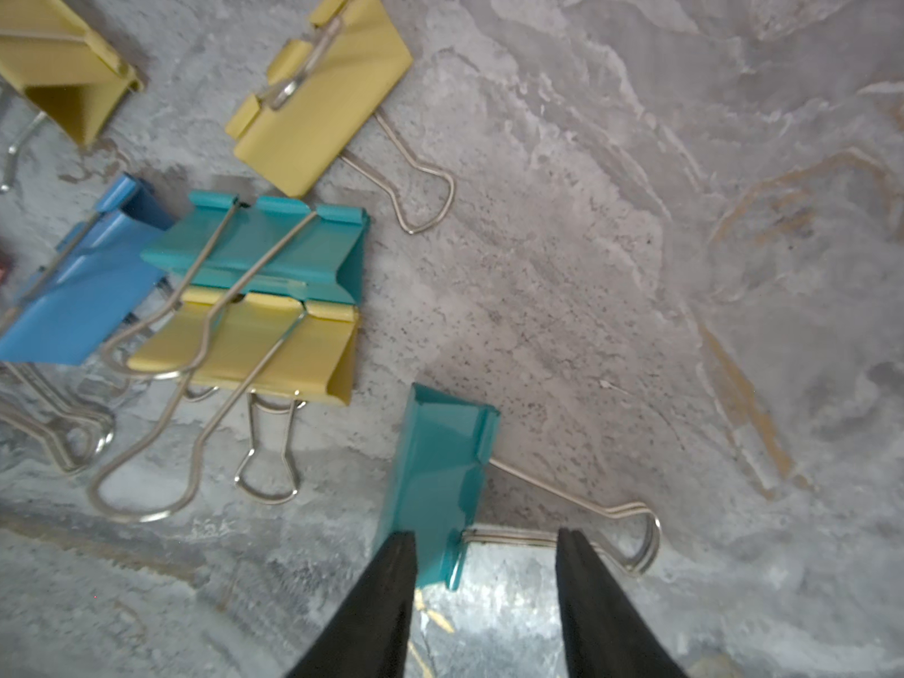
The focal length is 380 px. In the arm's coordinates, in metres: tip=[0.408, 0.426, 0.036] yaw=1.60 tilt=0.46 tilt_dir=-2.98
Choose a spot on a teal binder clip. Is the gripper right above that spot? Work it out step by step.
Teal binder clip: pixel (443, 470)
Spot straight below the gripper: (495, 511)
Offset right in the image: about -0.012 m
Offset up in the image: about 0.017 m
Image right, in the arm's axes = (cos(yaw), sin(yaw)) = (cos(1.60), sin(1.60)) = (-0.029, 1.000)
Image up, in the arm's axes = (-sin(yaw), cos(yaw)) = (-1.000, -0.029)
Move = offset right * image right + offset up * image up = -0.012 * (-0.029, 1.000) + 0.017 * (-1.000, -0.029) = (-0.017, -0.012) m
Goal = tip + move = (0.408, 0.426) + (-0.017, -0.012) = (0.391, 0.414) m
Distance to move = sqrt((-0.017)^2 + (-0.012)^2) = 0.021 m
Lined up (within 0.02 m)? 0.021 >= 0.02, so no
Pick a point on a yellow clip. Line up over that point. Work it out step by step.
Yellow clip: pixel (249, 346)
Spot straight below the gripper: (495, 511)
Offset right in the image: about -0.065 m
Offset up in the image: about 0.047 m
Image right, in the arm's axes = (cos(yaw), sin(yaw)) = (cos(1.60), sin(1.60)) = (-0.029, 1.000)
Image up, in the arm's axes = (-sin(yaw), cos(yaw)) = (-1.000, -0.029)
Move = offset right * image right + offset up * image up = -0.065 * (-0.029, 1.000) + 0.047 * (-1.000, -0.029) = (-0.045, -0.066) m
Goal = tip + move = (0.408, 0.426) + (-0.045, -0.066) = (0.363, 0.360) m
Distance to move = sqrt((-0.045)^2 + (-0.066)^2) = 0.080 m
Lined up to begin with (within 0.02 m)? 0.080 >= 0.02, so no
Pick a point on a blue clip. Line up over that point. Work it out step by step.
Blue clip: pixel (85, 294)
Spot straight below the gripper: (495, 511)
Offset right in the image: about -0.115 m
Offset up in the image: about 0.060 m
Image right, in the arm's axes = (cos(yaw), sin(yaw)) = (cos(1.60), sin(1.60)) = (-0.029, 1.000)
Image up, in the arm's axes = (-sin(yaw), cos(yaw)) = (-1.000, -0.029)
Move = offset right * image right + offset up * image up = -0.115 * (-0.029, 1.000) + 0.060 * (-1.000, -0.029) = (-0.057, -0.117) m
Goal = tip + move = (0.408, 0.426) + (-0.057, -0.117) = (0.351, 0.309) m
Distance to move = sqrt((-0.057)^2 + (-0.117)^2) = 0.130 m
Lined up to begin with (within 0.02 m)? 0.130 >= 0.02, so no
